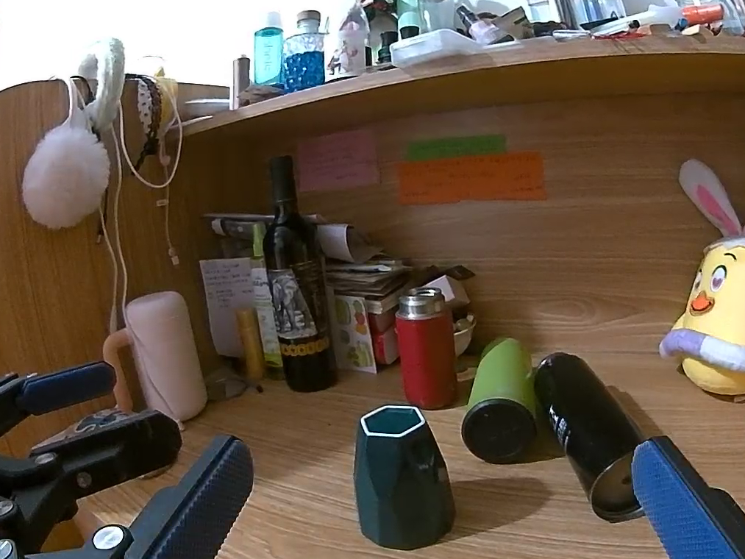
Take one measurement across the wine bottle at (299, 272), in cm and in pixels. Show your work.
Physical size ~ 6.6 cm
Edges: (268, 278), (322, 269)
Apparent size = sqrt((322 - 268)**2 + (278 - 269)**2) = 55 px
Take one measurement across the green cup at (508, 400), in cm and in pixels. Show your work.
Physical size ~ 5.8 cm
Edges: (469, 400), (535, 400)
Apparent size = 535 - 469 = 66 px
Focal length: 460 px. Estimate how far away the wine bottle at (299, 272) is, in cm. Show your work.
Distance from the camera = focal length * physical size / apparent size = 460 * 6.6 / 55 = 55.2 cm
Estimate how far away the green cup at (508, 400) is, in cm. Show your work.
Distance from the camera = focal length * physical size / apparent size = 460 * 5.8 / 66 = 40.4 cm
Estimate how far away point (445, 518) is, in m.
0.30
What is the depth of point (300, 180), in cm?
68.7
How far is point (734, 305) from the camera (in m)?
0.39
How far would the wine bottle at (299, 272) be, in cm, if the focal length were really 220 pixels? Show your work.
Distance from the camera = focal length * physical size / apparent size = 220 * 6.6 / 55 = 26.4 cm
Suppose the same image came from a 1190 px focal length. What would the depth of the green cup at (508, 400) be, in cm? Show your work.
Distance from the camera = focal length * physical size / apparent size = 1190 * 5.8 / 66 = 104.6 cm
